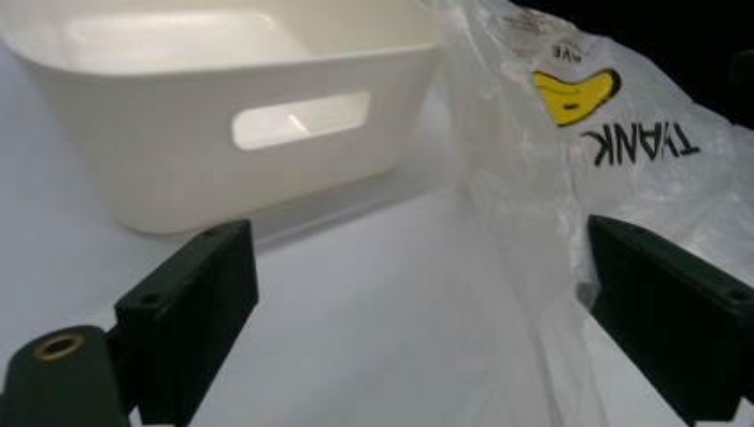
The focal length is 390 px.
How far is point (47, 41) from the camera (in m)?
0.268
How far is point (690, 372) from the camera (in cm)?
6.8
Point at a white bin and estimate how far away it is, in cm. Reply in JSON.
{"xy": [221, 114], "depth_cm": 15.3}
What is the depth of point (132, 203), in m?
0.172
